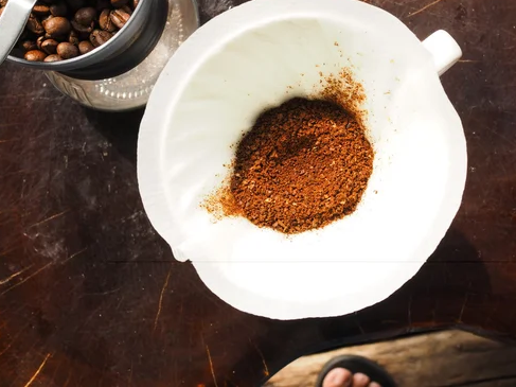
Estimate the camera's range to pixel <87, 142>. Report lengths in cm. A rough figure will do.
39 cm
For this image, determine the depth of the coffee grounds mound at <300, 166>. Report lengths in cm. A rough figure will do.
36 cm
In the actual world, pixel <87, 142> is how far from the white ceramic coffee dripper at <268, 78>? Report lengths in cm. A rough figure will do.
9 cm
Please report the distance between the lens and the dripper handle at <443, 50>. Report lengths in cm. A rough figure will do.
32 cm
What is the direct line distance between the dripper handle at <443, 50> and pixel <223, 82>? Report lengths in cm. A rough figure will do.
9 cm
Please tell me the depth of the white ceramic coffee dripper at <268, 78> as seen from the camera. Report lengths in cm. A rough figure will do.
36 cm
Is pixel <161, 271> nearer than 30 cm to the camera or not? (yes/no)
no
